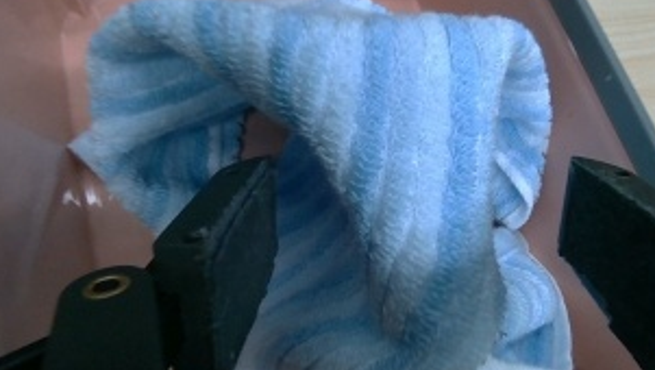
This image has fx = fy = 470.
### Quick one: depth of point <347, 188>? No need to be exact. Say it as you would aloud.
ninety-five millimetres

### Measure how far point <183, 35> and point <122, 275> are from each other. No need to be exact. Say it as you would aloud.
fifty-seven millimetres

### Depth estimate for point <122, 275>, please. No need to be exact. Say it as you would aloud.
seventy-one millimetres

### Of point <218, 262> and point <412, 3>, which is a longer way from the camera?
point <412, 3>

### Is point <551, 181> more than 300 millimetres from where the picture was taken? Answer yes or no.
no

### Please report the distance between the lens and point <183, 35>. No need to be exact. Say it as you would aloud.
one hundred six millimetres

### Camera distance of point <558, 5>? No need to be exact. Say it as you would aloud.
one hundred sixty-six millimetres

